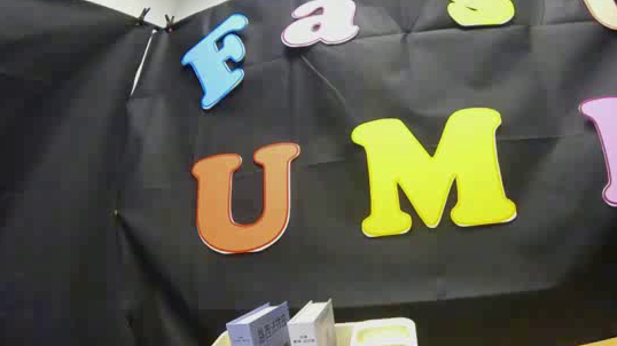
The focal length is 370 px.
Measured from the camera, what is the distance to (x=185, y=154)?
0.984 meters

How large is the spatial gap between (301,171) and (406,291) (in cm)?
39.6

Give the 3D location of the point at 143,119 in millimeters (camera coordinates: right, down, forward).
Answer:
(-527, -210, 1063)

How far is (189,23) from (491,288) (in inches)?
52.11

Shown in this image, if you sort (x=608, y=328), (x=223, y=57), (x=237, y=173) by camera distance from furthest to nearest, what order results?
1. (x=223, y=57)
2. (x=237, y=173)
3. (x=608, y=328)

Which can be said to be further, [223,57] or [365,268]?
[223,57]

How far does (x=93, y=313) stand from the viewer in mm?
791

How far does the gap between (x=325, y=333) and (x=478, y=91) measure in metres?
0.687

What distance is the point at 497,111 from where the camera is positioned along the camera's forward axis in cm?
73.7

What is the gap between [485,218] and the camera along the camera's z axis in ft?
2.250

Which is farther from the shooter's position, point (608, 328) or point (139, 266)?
point (139, 266)

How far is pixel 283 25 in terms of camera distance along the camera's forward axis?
40.00 inches

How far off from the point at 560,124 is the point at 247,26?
0.938 metres

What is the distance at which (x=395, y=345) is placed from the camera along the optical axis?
45.3 centimetres

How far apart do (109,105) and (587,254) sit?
1387mm

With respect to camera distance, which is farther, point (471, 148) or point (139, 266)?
point (139, 266)

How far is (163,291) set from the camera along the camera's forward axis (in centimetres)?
89.5

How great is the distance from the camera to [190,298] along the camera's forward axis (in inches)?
33.85

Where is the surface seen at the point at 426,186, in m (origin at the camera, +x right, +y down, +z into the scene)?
(0.251, 0.029, 0.751)

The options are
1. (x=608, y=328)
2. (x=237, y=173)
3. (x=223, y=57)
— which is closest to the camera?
(x=608, y=328)

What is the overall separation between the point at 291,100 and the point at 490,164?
519mm

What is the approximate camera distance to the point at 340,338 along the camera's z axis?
53.5cm

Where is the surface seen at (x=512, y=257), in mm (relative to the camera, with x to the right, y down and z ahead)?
(418, 189, 643)
